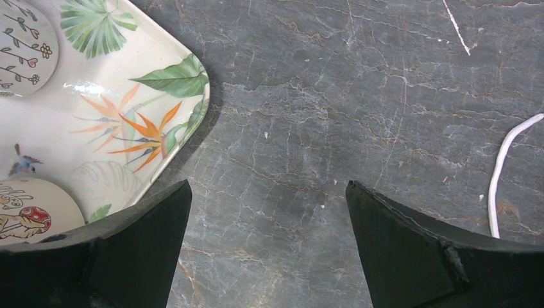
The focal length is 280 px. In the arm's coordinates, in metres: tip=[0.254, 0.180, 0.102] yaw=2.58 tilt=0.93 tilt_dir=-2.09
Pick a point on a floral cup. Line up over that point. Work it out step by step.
Floral cup: pixel (29, 43)
Going straight down, the gripper lands at: (275, 178)
Offset right in the picture ≈ -0.193 m
Offset up in the picture ≈ 0.108 m
Picture right, in the arm's axes = (cos(yaw), sin(yaw)) = (cos(2.58), sin(2.58)) = (-0.846, 0.533)
Picture up, in the arm's axes = (-sin(yaw), cos(yaw)) = (-0.533, -0.846)
Move = offset right × picture right + offset up × picture up = -0.193 × (-0.846, 0.533) + 0.108 × (-0.533, -0.846) = (0.106, -0.194) m
Target = tip + move = (0.254, 0.180) + (0.106, -0.194) = (0.360, -0.014) m
Distance to move = √(0.106² + (-0.194)²) = 0.221 m
Lined up before moving (within 0.02 m)? 0.221 ≥ 0.02, so no
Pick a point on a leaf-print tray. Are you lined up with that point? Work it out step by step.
Leaf-print tray: pixel (101, 128)
Going straight down, the gripper lands at: (275, 178)
Offset right in the picture ≈ -0.158 m
Offset up in the picture ≈ 0.045 m
Picture right, in the arm's axes = (cos(yaw), sin(yaw)) = (cos(2.58), sin(2.58)) = (-0.846, 0.533)
Picture up, in the arm's axes = (-sin(yaw), cos(yaw)) = (-0.533, -0.846)
Move = offset right × picture right + offset up × picture up = -0.158 × (-0.846, 0.533) + 0.045 × (-0.533, -0.846) = (0.110, -0.122) m
Target = tip + move = (0.254, 0.180) + (0.110, -0.122) = (0.364, 0.058) m
Distance to move = √(0.110² + (-0.122)²) = 0.164 m
Lined up (within 0.02 m)? 0.164 ≥ 0.02, so no
